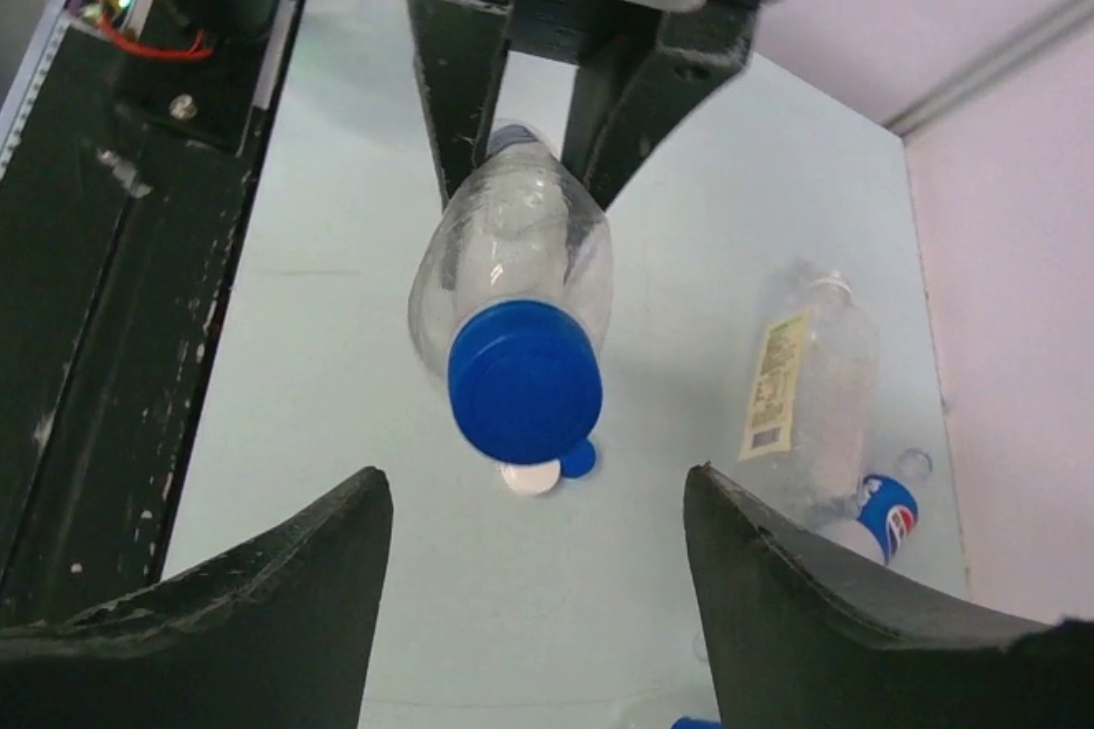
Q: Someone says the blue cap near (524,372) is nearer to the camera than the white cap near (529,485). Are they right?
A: Yes
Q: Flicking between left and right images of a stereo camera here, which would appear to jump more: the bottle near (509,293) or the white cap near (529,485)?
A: The bottle
